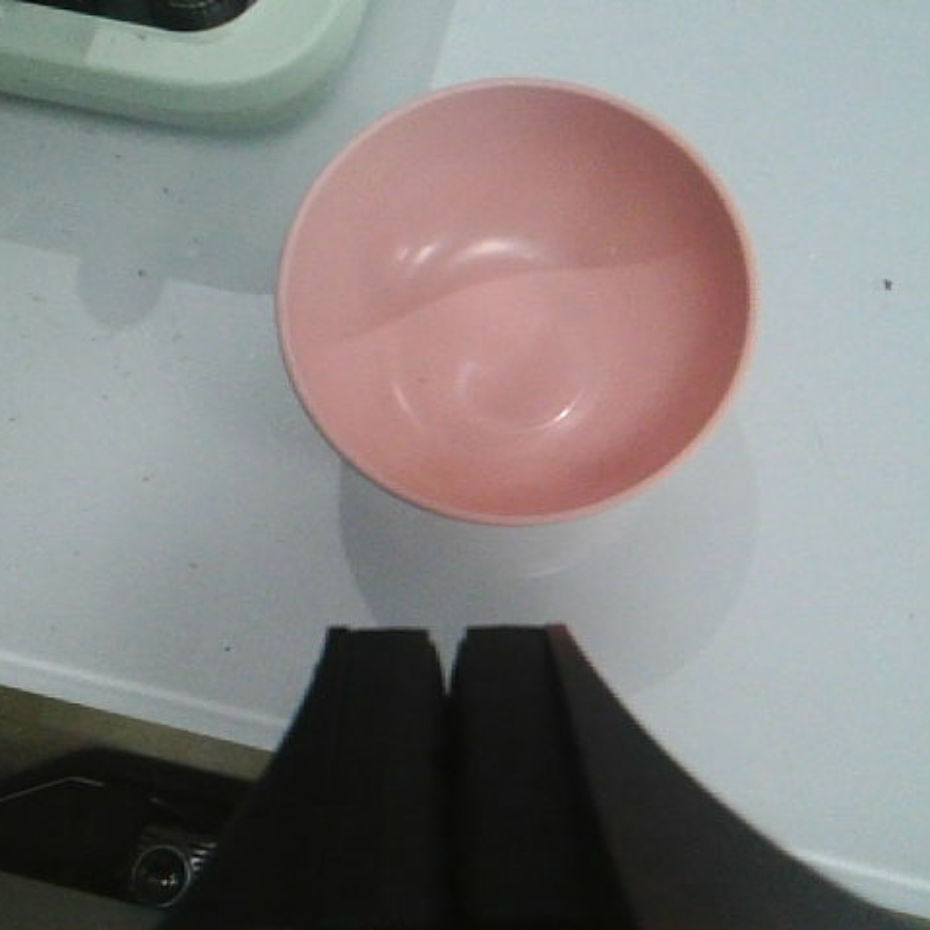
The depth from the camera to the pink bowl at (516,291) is 0.319 m.
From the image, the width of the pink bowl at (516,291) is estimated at 0.135 m.
